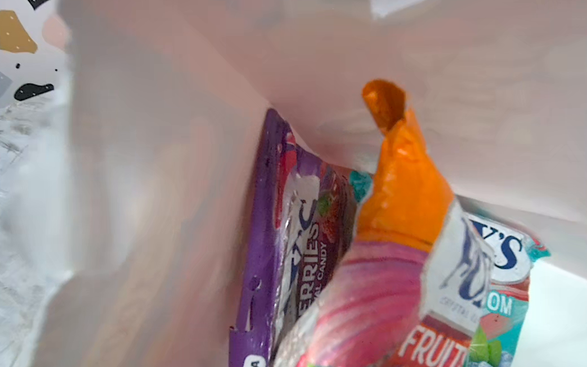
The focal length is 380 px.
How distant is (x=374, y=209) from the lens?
0.283ft

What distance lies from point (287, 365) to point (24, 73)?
0.591 m

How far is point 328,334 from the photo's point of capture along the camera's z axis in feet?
0.265

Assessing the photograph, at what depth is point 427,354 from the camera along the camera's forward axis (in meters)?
0.084

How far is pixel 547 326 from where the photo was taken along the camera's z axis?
9.22 inches

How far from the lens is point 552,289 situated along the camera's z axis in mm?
231

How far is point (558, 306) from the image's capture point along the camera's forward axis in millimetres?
231

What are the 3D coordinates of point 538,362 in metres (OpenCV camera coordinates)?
(0.157, 0.107, 0.236)

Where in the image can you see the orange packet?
(394, 223)

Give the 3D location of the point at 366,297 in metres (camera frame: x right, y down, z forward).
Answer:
(0.016, 0.024, 0.082)

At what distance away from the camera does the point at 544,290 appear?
233 mm

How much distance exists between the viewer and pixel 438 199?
0.289 feet
